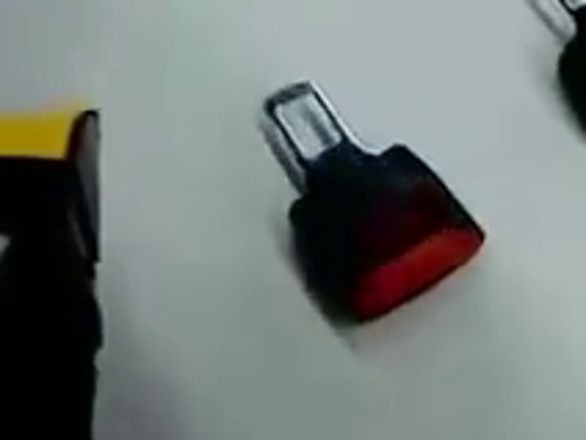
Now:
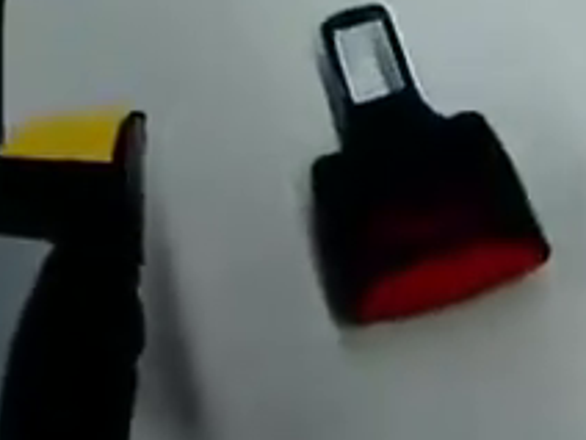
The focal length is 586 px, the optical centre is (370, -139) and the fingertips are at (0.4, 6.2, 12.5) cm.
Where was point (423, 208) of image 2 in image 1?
[385, 217]
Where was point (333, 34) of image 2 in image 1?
[274, 110]
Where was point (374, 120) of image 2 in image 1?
[327, 166]
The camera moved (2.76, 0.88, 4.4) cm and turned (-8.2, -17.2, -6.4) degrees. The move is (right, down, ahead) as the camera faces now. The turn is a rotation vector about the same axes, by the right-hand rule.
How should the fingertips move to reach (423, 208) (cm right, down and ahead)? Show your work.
Match in image 1: (385, 217)
Lens distortion: too large to triangulate
Estimated depth ≈ 11.0 cm
Right of the camera ≈ 1.1 cm
Down from the camera ≈ 7.5 cm
From the fingertips = (right, down, depth) - fingertips = (1.1, 7.5, 11.0) - (0.4, 6.2, 12.5) = (0.7, 1.3, -1.5) cm
Between the fingers? maybe
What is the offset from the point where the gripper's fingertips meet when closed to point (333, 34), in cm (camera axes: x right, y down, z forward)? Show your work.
Match in image 1: (274, 110)
Lens distortion: too large to triangulate
Estimated depth ≈ 16.6 cm
Right of the camera ≈ -1.1 cm
Down from the camera ≈ 5.1 cm
From the fingertips = (right, down, depth) - fingertips = (-1.1, 5.1, 16.6) - (0.4, 6.2, 12.5) = (-1.5, -1.1, 4.1) cm
Between the fingers? no
